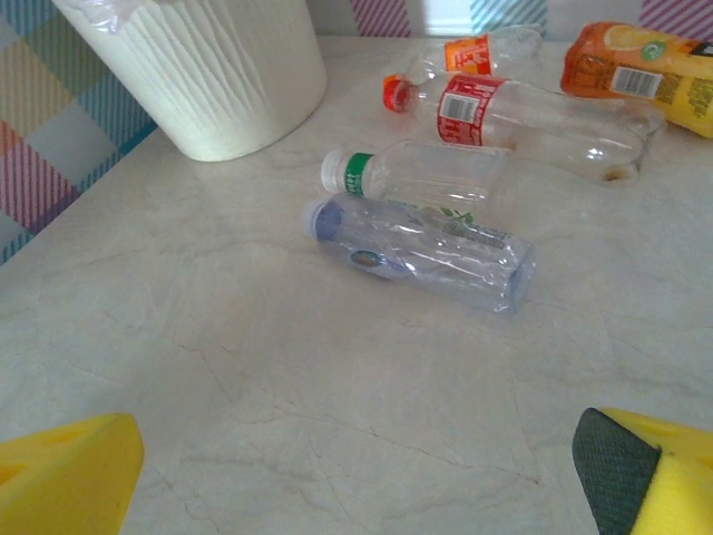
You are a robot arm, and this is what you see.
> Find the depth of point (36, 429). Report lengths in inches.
It's roughly 14.4 in from the lens.
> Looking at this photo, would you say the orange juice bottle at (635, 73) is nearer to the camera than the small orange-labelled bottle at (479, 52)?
Yes.
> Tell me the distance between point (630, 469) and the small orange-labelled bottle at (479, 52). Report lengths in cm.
Around 41.4 cm, point to point.
